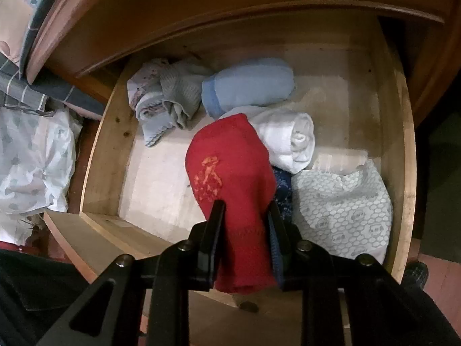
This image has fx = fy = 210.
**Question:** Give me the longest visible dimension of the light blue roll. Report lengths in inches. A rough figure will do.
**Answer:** 4

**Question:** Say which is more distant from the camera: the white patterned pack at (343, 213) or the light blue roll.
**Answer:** light blue roll

